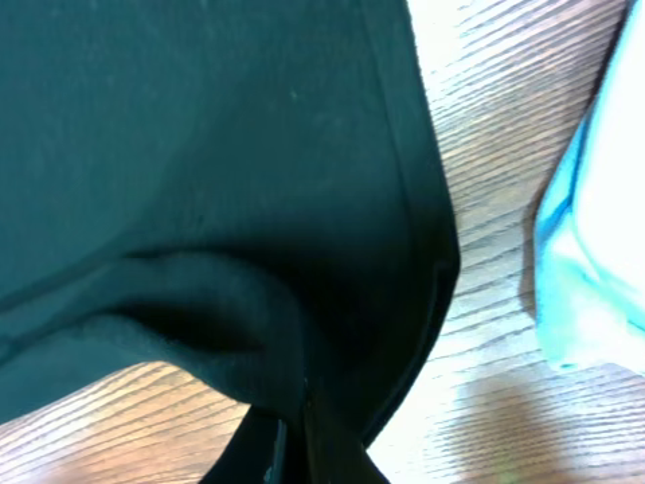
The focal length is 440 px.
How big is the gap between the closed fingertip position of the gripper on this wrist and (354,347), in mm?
145

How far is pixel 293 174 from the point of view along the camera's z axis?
214 millimetres

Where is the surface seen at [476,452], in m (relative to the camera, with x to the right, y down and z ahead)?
(0.086, 0.117, 0.248)

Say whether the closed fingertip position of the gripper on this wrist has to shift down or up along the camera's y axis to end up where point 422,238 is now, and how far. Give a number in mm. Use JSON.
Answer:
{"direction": "up", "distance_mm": 36}

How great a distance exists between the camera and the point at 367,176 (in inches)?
8.21

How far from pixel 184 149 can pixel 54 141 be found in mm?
80

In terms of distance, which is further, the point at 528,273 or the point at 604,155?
the point at 528,273

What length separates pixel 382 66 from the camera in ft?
0.629

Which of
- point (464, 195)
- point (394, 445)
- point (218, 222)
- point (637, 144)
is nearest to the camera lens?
point (637, 144)

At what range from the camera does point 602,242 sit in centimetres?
18.7

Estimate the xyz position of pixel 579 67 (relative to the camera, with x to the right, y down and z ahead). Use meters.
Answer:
(0.102, -0.069, 0.178)

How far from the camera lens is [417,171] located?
20.4 centimetres

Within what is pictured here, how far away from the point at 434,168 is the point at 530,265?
0.208ft

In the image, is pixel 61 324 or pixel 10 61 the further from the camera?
pixel 61 324

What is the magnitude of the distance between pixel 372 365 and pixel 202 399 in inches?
4.67

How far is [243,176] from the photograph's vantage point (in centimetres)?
22.0

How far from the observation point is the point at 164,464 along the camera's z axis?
0.305 metres

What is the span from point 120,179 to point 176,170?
1.41 inches

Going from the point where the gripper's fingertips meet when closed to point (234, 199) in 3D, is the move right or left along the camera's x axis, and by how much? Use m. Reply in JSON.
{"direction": "left", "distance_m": 0.040}

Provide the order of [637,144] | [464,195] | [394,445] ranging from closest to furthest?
[637,144] → [464,195] → [394,445]

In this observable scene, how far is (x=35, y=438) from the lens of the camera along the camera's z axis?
32.9 centimetres

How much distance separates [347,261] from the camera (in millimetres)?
224

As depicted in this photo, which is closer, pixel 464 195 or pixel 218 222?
pixel 464 195

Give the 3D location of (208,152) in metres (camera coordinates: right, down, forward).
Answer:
(-0.058, -0.046, 0.220)

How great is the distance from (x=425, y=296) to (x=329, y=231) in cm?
5.7

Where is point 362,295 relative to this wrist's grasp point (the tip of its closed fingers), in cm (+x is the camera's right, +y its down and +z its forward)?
(2.7, -0.7, 13.3)

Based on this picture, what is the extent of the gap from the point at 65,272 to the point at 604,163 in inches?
11.33
